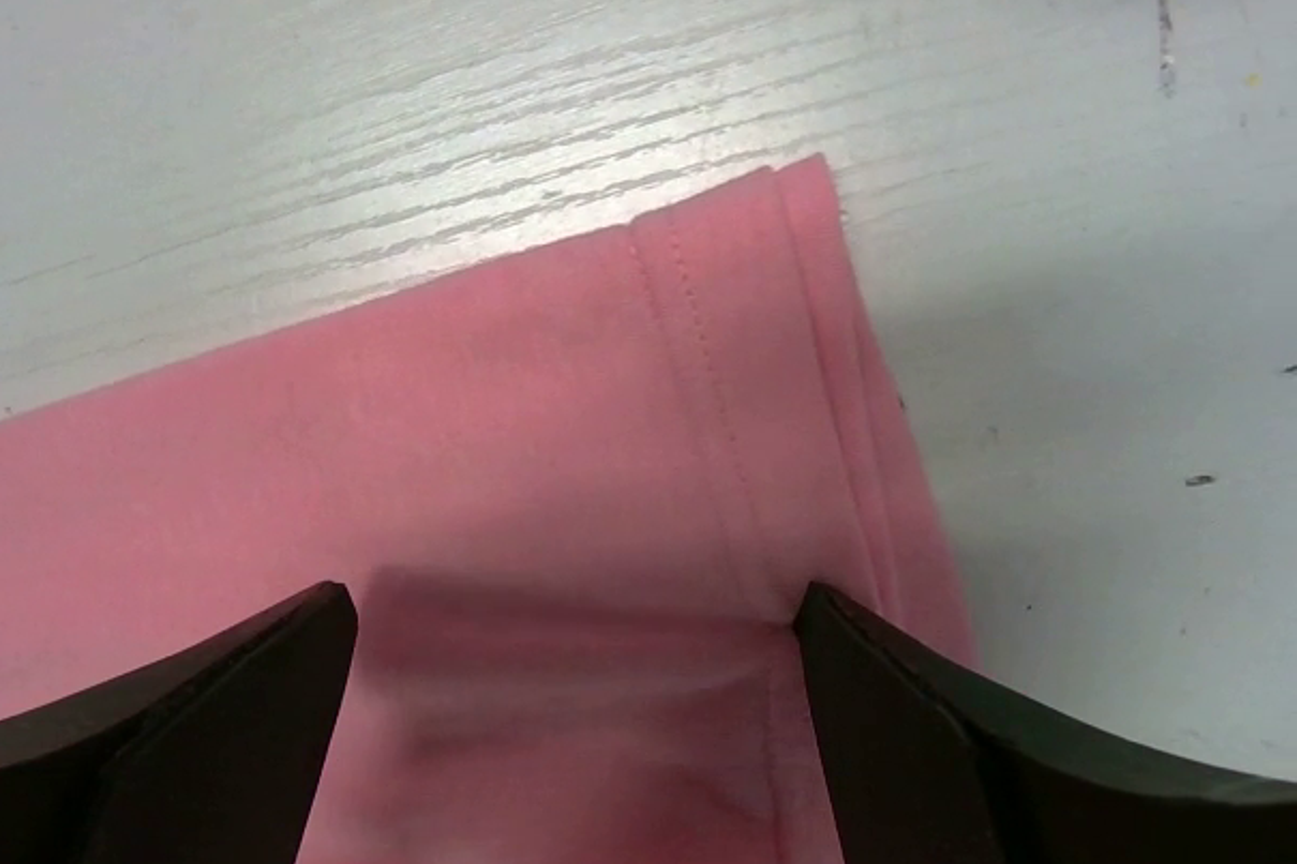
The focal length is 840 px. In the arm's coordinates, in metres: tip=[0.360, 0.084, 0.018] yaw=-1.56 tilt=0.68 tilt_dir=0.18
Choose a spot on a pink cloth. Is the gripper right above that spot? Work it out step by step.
Pink cloth: pixel (579, 459)
Where the gripper would land: (580, 599)
Offset right in the image ≈ -0.001 m
Offset up in the image ≈ 0.025 m
Image right, in the arm's axes = (cos(yaw), sin(yaw)) = (cos(-1.56), sin(-1.56)) = (0.011, -1.000)
Image up, in the arm's axes = (-sin(yaw), cos(yaw)) = (1.000, 0.011)
Move = offset right · image right + offset up · image up = -0.001 · (0.011, -1.000) + 0.025 · (1.000, 0.011) = (0.025, 0.001) m
New position = tip + move = (0.360, 0.084) + (0.025, 0.001) = (0.385, 0.085) m
Length of the move = √(0.025² + 0.001²) = 0.025 m
Lined up (within 0.02 m)? 0.025 ≥ 0.02, so no
